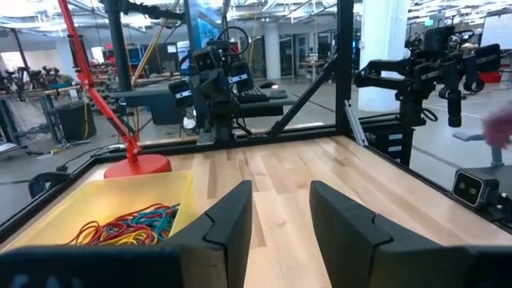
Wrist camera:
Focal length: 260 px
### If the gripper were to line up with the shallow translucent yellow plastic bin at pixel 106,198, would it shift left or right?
Easy: left.

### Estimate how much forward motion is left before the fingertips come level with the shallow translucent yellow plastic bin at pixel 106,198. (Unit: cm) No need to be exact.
Still 24 cm.

